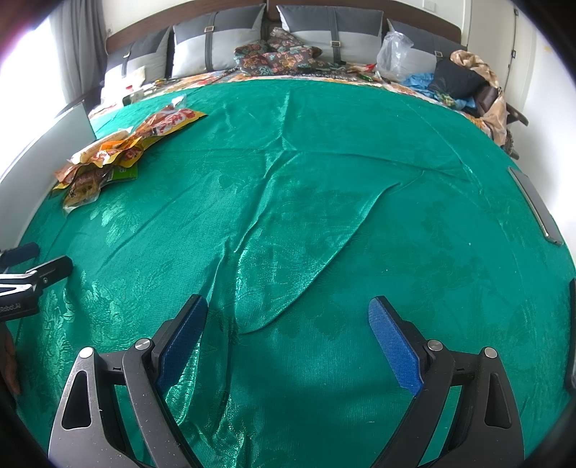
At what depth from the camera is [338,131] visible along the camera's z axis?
0.237 meters

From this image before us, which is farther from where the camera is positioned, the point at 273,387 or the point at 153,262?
the point at 153,262

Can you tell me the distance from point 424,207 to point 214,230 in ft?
0.556

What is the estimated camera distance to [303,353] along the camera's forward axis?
10.0 cm

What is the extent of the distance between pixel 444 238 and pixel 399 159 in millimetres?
105

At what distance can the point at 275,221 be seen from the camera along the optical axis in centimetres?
15.2

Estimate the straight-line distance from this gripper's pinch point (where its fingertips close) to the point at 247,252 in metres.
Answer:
0.038

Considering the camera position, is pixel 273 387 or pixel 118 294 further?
pixel 118 294

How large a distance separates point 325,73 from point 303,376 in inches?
39.10

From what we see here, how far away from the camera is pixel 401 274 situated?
12.4 centimetres

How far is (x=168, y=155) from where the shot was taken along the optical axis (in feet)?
0.716

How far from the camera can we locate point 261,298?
118mm

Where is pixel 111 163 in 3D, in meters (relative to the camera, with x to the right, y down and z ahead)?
(-0.195, -0.083, 0.183)

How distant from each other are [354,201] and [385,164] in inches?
2.89

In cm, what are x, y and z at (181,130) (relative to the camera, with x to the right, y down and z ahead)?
(-14.3, -15.0, 25.9)

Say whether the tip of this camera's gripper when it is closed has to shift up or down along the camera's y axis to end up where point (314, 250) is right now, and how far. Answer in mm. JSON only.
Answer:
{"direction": "up", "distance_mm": 29}

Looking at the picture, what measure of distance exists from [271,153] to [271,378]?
0.189 metres

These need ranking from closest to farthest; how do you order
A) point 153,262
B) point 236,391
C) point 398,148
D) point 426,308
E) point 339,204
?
point 236,391 → point 426,308 → point 153,262 → point 339,204 → point 398,148

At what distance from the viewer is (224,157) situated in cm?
20.5

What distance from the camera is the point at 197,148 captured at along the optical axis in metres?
0.223

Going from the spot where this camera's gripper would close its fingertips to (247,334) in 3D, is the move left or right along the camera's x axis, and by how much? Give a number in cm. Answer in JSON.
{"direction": "left", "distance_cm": 2.1}

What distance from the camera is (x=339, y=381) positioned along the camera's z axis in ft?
0.295

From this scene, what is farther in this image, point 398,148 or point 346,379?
point 398,148

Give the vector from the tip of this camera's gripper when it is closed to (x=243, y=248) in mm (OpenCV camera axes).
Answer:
(-27, -30, 9)

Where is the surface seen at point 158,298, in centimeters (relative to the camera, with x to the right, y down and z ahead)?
(-7.7, 3.7, 11.7)

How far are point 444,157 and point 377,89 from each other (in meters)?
0.308

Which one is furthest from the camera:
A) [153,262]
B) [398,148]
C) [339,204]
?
[398,148]
